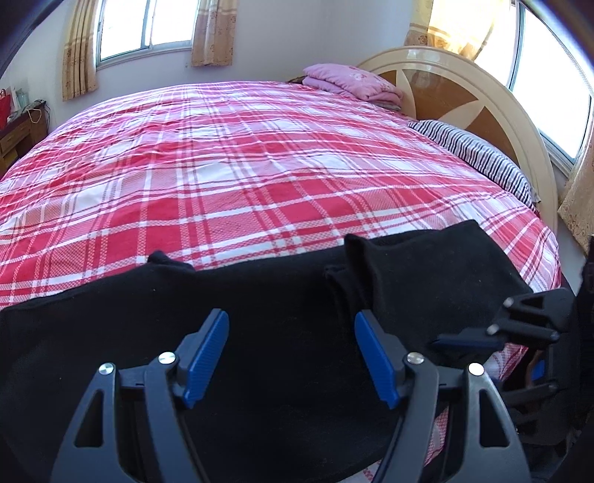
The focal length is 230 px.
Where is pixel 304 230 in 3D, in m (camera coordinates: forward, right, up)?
(0.191, 0.012, 0.020)

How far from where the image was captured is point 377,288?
0.14m

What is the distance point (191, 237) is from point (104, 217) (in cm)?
10.1

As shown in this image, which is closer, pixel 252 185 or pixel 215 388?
pixel 215 388

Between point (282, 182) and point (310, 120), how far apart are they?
1.002 feet

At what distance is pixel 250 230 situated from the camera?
7.15 inches

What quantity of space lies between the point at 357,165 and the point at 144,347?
33.2 centimetres

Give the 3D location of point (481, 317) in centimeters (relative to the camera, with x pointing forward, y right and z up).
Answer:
(13.6, 16.1, -5.4)

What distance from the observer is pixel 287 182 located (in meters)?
0.24

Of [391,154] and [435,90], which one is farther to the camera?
[435,90]

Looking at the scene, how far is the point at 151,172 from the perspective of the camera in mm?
219

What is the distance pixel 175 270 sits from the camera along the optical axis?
12.2cm

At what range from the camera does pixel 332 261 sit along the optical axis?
153 millimetres

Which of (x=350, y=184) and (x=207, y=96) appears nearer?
(x=350, y=184)

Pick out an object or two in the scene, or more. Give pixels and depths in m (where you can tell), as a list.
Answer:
- headboard (464,93)
- folded pink blanket (349,80): 0.915 m
- striped pillow (479,156)
- red plaid bed (241,167): 0.251 m

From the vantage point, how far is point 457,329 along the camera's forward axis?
13.2 cm

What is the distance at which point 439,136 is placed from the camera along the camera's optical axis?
2.175 feet

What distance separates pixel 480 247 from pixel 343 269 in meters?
0.19
